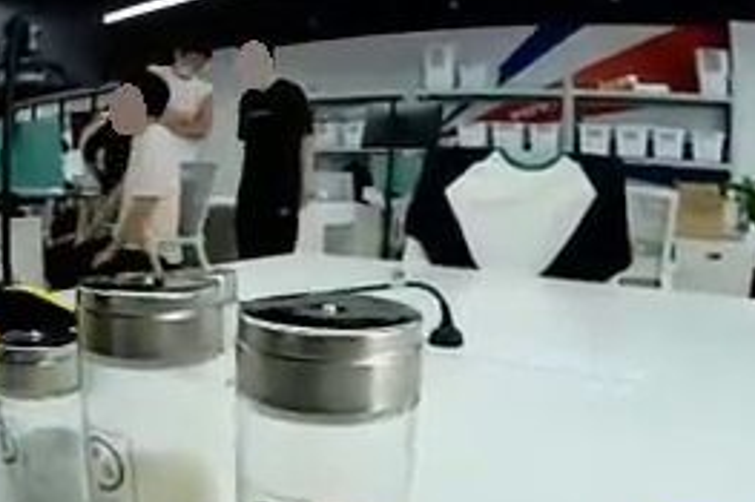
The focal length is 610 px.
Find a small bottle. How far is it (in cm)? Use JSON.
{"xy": [325, 377], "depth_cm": 15.0}
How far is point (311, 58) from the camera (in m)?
5.58
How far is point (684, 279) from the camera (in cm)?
233.8
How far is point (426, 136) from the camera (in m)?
3.91
